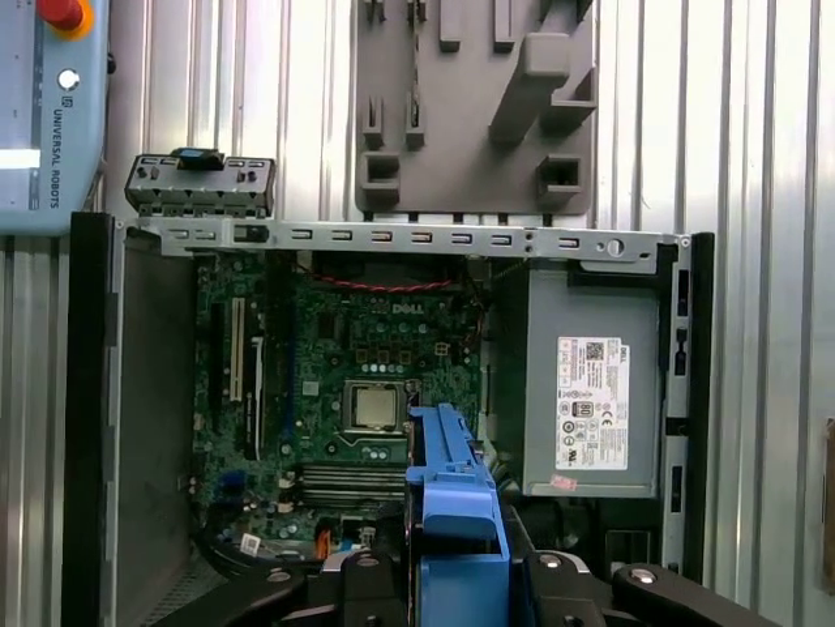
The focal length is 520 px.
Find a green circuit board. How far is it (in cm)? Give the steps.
Position in the image: (311, 372)
Opposite edges: (195, 397), (479, 402)
Span in the image = sqrt((479 - 195)^2 + (402 - 397)^2) = 284 px
Physical span: about 24.2 cm
Depth = focal length * physical span / span in the image = 520 * 24.2 / 284 = 44.3 cm
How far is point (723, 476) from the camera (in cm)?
46.3
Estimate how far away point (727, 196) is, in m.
0.462
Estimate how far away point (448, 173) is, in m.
0.449
